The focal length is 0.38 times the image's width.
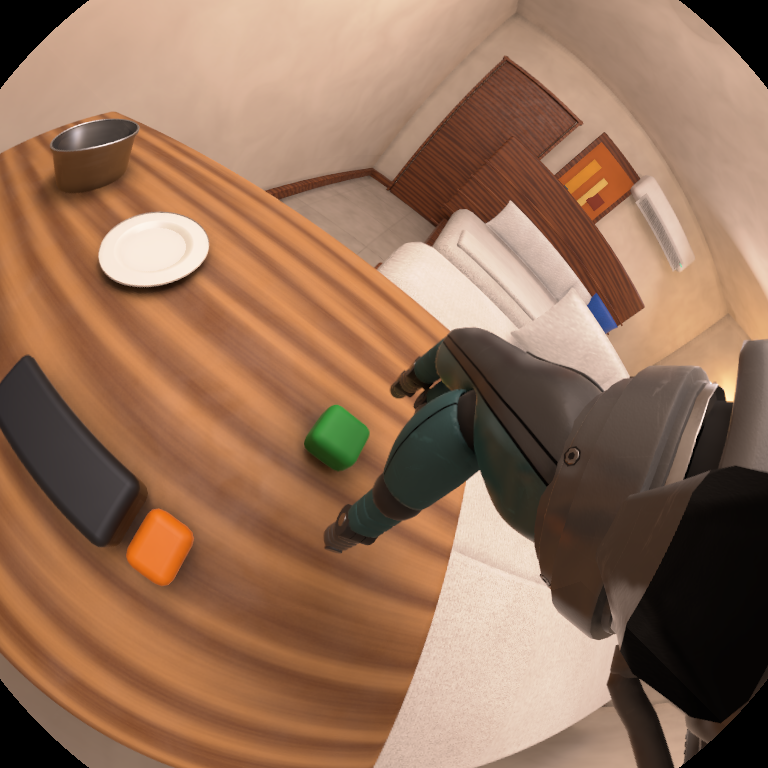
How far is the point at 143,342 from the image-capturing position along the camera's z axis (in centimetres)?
17.3

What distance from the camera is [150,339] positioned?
17.8 centimetres

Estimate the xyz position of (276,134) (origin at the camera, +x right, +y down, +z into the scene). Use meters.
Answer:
(-0.578, -1.341, 1.088)

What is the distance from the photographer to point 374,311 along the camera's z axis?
13.62 inches

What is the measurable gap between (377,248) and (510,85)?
7.872 ft

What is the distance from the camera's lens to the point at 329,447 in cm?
20.0

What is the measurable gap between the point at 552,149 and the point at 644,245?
5.288 feet

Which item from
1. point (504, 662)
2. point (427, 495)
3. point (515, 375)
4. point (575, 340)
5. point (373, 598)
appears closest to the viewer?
point (515, 375)

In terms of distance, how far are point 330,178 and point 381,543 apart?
8.914 ft

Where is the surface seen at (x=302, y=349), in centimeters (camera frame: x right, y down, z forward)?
(-7.5, -3.2, 26.1)

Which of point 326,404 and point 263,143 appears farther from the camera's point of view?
point 263,143

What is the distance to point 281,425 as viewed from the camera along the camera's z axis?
216 mm

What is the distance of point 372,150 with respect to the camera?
2.378m

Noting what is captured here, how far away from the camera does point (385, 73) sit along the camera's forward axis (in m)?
1.205

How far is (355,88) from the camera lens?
1182 mm

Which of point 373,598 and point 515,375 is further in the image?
point 373,598

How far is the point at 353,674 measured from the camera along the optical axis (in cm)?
14.0

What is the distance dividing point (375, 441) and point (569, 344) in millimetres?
1131

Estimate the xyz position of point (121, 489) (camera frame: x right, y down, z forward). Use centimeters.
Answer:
(-13.6, 5.5, 10.1)

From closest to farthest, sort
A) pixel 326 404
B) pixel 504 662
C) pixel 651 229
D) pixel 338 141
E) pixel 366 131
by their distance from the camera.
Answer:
pixel 326 404
pixel 504 662
pixel 338 141
pixel 366 131
pixel 651 229

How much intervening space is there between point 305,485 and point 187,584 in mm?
115

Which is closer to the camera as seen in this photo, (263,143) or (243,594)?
(243,594)

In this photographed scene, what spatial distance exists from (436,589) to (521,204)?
3168 mm
